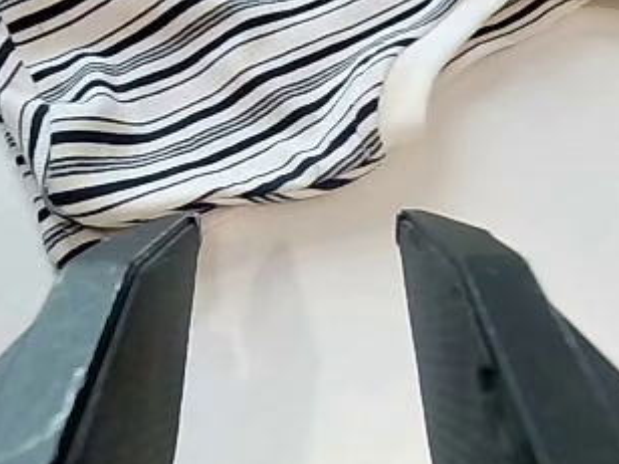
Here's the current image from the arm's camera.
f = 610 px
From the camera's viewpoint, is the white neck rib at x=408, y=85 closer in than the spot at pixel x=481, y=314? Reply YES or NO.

NO

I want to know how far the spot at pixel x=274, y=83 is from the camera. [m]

Its depth is about 0.202m.

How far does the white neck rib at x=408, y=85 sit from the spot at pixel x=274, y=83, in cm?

About 4.5cm, straight-line.

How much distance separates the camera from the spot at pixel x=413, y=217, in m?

The depth is 0.098m.

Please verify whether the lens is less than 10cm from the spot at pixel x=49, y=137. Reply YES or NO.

NO

